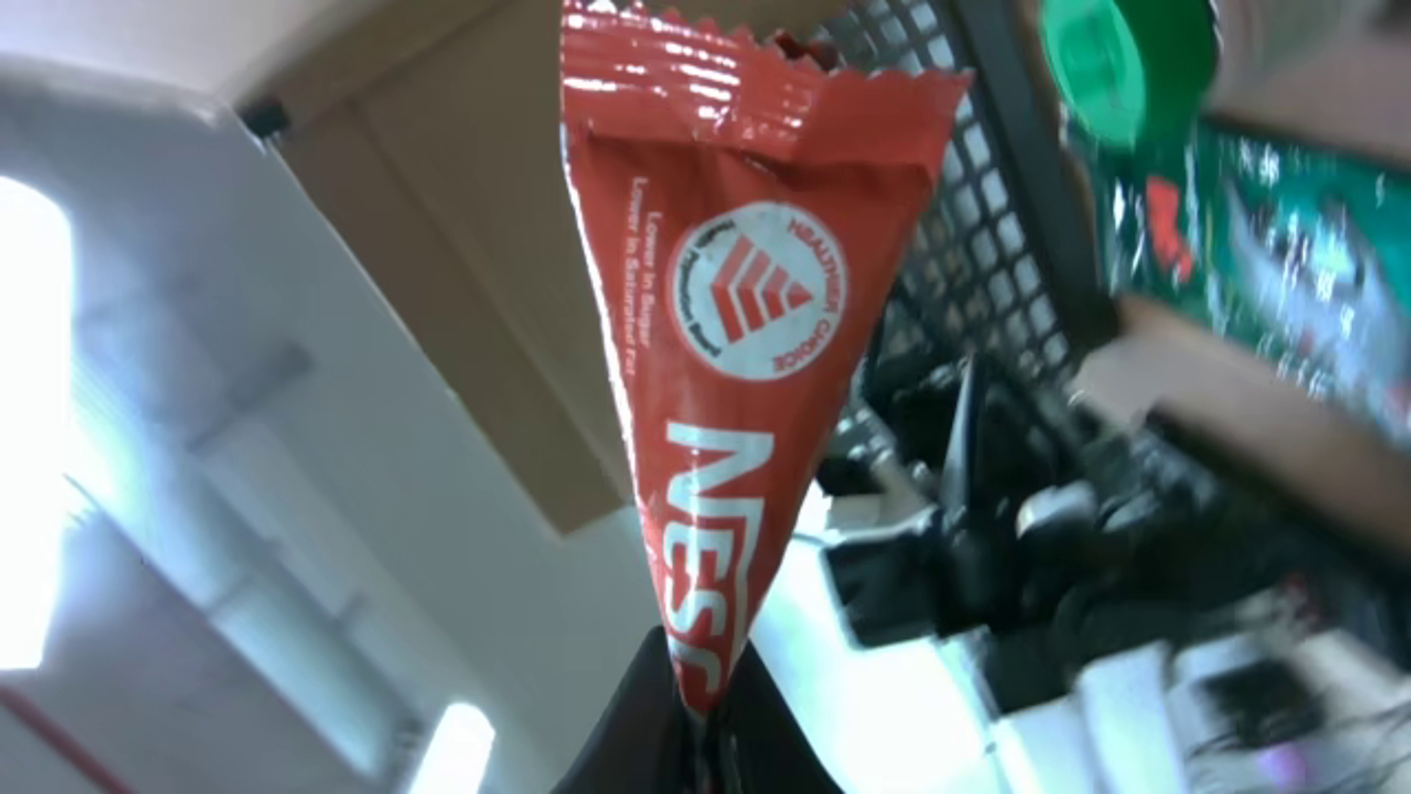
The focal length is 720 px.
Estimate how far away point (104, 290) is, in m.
2.31
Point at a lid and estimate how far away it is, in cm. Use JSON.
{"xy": [1129, 47], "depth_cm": 23.0}
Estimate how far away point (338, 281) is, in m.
2.43
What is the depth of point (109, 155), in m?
2.25
